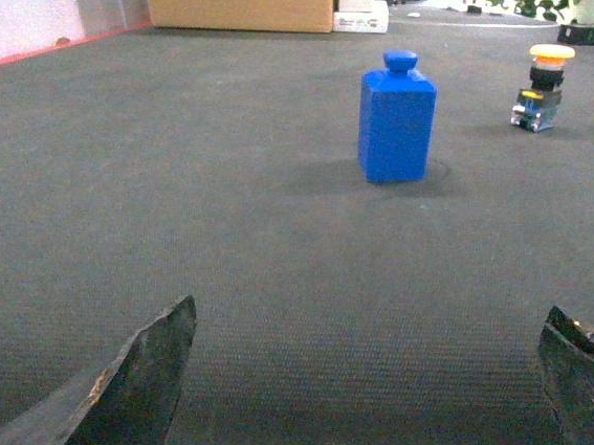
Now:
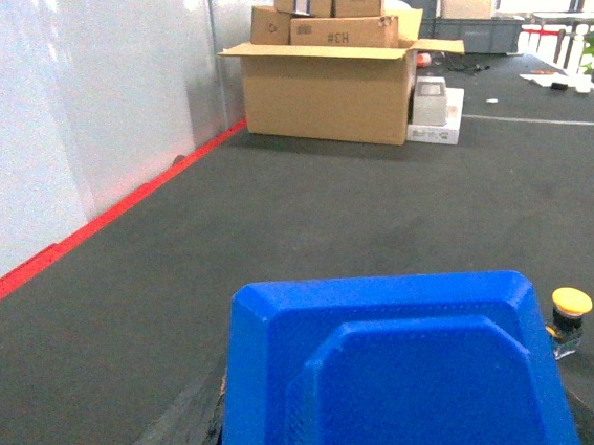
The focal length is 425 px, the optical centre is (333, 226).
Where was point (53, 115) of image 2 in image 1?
out of view
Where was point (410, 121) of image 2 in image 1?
[336, 8]
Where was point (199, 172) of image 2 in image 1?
[92, 47]
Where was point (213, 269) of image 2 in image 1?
[114, 98]
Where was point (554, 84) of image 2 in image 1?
[470, 7]
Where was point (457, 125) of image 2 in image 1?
[385, 14]
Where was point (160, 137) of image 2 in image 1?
[34, 1]
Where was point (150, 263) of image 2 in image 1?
[25, 96]
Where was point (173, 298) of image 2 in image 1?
[59, 116]
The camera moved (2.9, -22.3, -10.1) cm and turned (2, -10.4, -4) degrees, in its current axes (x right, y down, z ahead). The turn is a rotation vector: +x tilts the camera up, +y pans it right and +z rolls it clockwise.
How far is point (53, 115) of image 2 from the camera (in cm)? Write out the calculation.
In image 1: out of view, so can't triangulate
Depth by eye ≈ 71.8 cm
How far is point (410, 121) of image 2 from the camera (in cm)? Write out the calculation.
In image 1: (336, 8)
Lens distortion: small
With the camera's turn undone = (336, 8) rotated by (-2, 10.4, 4) degrees = (428, 26)
Shift in y = 26 − 121 = -95 px
Pixels from centre = 26 − 226 = -200 px
Depth = (focal length × move down − pixels from centre × move ahead) / shift = (425 × (-22.3) − (-200) × (-10.1)) / (-95) = (-9477.5 − 2020) / (-95) = -11497.5 / (-95) = 121.0 cm
